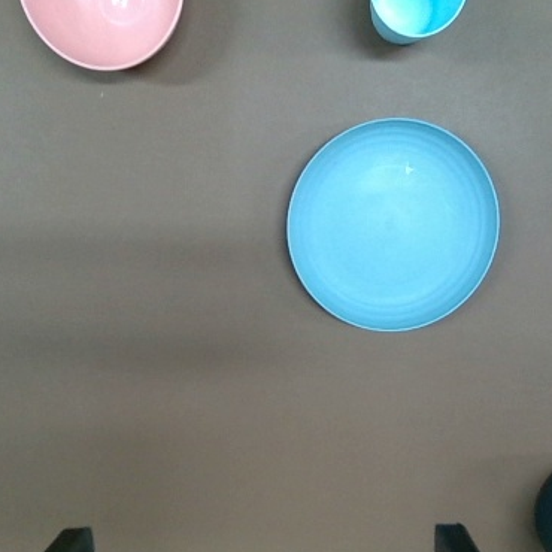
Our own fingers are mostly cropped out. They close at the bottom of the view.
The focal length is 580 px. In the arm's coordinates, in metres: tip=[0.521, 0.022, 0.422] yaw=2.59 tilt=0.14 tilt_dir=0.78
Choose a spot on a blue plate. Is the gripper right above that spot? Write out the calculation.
Blue plate: at (393, 209)
Going straight down, the gripper lands at: (302, 281)
Error right in the image ≈ 0.087 m
Error up in the image ≈ 0.066 m
Image right, in the arm's axes = (cos(yaw), sin(yaw)) = (cos(2.59), sin(2.59)) = (-0.852, 0.524)
Image up, in the arm's axes = (-sin(yaw), cos(yaw)) = (-0.524, -0.852)
Move = error right × image right + error up × image up = 0.087 × (-0.852, 0.524) + 0.066 × (-0.524, -0.852) = (-0.109, -0.011) m
Goal = tip + move = (0.521, 0.022) + (-0.109, -0.011) = (0.412, 0.011) m
Length of the move = √((-0.109)² + (-0.011)²) = 0.110 m
Lined up (within 0.02 m)? 0.110 ≥ 0.02, so no
